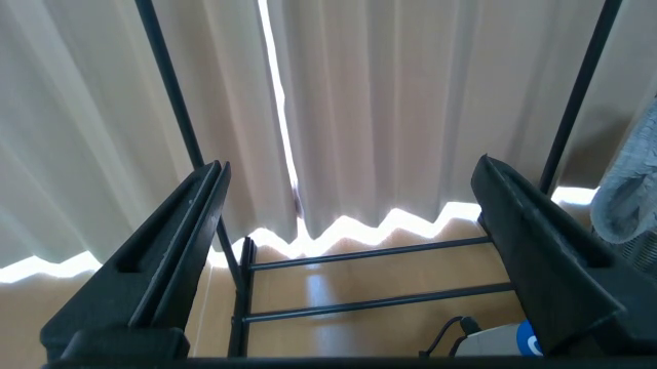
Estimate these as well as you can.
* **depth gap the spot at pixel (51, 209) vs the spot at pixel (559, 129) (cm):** 24.6
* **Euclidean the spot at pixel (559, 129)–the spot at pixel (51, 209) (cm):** 125.5
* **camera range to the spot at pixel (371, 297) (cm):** 86.9
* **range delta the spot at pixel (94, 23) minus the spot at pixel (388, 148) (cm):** -25.1
